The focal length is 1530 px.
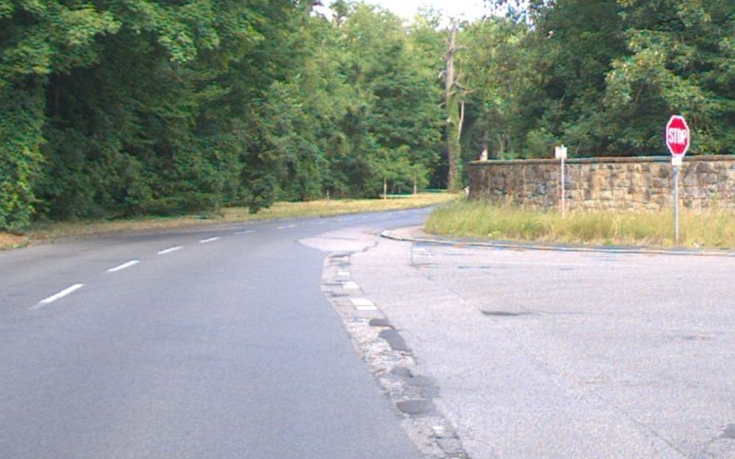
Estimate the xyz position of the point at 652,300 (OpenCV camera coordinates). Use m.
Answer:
(3.25, 0.78, 17.26)

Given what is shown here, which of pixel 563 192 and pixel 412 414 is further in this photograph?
pixel 563 192

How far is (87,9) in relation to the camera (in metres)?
36.8

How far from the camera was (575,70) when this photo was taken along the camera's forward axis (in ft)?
202

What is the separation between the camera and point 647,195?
43.7 meters

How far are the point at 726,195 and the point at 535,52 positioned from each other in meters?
19.4

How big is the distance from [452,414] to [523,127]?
60.4 metres

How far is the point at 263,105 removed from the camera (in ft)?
219

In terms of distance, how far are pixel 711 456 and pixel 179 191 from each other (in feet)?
154

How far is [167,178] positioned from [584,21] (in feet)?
62.9

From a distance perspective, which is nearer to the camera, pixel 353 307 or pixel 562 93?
pixel 353 307

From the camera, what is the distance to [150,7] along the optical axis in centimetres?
3555

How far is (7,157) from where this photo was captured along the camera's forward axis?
113 ft

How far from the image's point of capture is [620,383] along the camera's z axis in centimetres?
1112

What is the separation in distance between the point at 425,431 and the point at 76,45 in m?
24.8

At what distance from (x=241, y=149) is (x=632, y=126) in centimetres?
1543

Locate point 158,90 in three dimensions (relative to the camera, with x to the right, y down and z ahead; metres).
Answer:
(-6.36, -4.10, 48.31)

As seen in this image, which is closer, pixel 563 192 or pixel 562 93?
pixel 563 192

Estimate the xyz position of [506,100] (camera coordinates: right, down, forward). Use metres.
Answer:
(6.28, -5.56, 68.80)

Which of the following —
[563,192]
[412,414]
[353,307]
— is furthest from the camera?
[563,192]

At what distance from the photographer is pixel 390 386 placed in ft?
35.7

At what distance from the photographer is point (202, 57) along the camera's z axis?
38452 mm

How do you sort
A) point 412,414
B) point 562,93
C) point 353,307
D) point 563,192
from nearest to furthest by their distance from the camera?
1. point 412,414
2. point 353,307
3. point 563,192
4. point 562,93
